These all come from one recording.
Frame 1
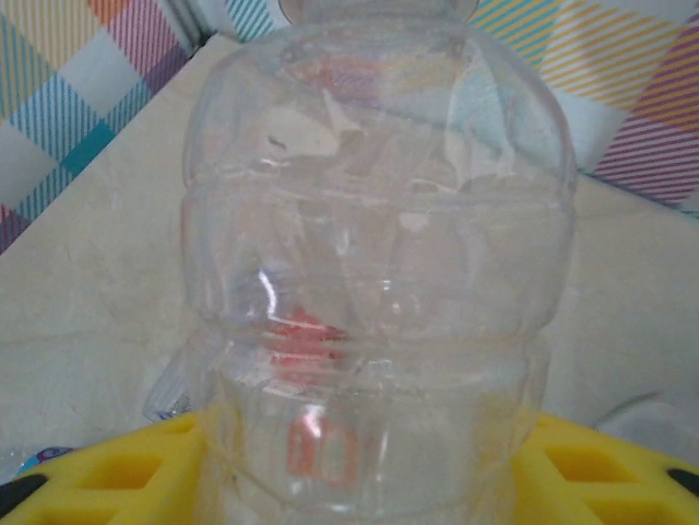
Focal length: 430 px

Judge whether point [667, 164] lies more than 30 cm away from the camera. yes
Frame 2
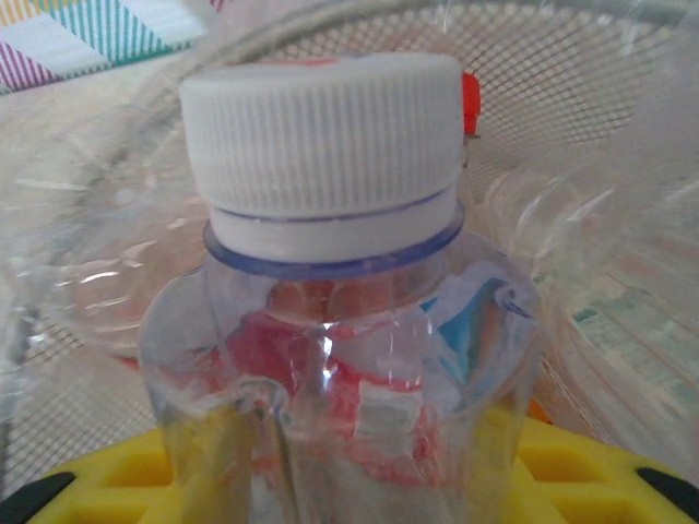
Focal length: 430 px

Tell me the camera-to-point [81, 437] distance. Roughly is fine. 15 cm or so.
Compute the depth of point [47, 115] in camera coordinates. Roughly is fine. 55 cm.
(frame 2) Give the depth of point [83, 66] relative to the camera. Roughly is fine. Roughly 54 cm.
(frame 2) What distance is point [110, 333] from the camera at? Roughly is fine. Somewhere near 10 cm.
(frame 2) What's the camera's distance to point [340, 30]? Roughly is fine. It's roughly 12 cm from the lens.
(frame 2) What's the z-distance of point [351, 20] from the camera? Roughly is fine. Somewhere near 12 cm.
